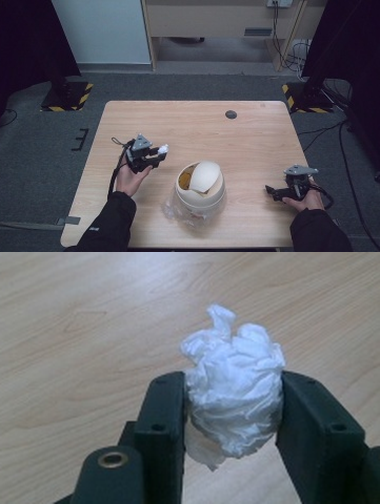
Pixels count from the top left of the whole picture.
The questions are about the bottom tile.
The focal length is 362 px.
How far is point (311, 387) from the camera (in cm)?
9.3
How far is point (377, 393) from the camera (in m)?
0.221
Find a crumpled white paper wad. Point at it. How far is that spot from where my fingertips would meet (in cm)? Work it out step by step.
Where the fingertips would meet: pixel (225, 405), depth ≈ 11.4 cm
Crumpled white paper wad: pixel (233, 385), depth ≈ 9.5 cm
Forward = object depth - fingertip depth = 9.5 - 11.4 = -1.9 cm
Right of the fingertips ≈ 0.1 cm
Down from the fingertips ≈ -0.6 cm
Straight-line distance = sqrt(forward^2 + right^2 + down^2) = sqrt((-1.9)^2 + 0.1^2 + (-0.6)^2) = 2.0 cm
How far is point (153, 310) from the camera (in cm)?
25.9
